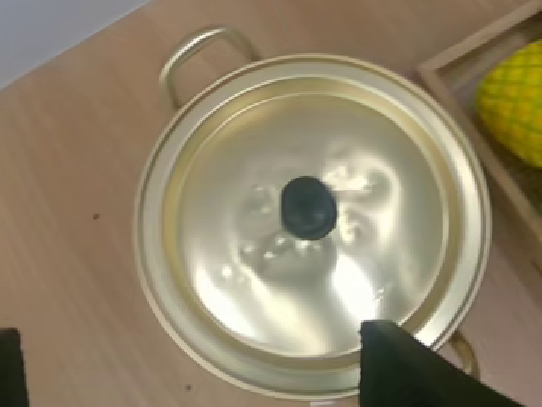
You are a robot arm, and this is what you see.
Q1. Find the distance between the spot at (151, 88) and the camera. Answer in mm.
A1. 391 mm.

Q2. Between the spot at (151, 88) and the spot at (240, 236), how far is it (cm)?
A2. It's about 15.4 cm.

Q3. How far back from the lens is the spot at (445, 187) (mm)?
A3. Roughly 287 mm from the viewpoint.

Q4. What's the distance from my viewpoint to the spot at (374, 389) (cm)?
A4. 11.1 cm from the camera.

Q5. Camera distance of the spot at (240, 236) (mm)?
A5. Somewhere near 286 mm.

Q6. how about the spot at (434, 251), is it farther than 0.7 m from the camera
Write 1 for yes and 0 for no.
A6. 0

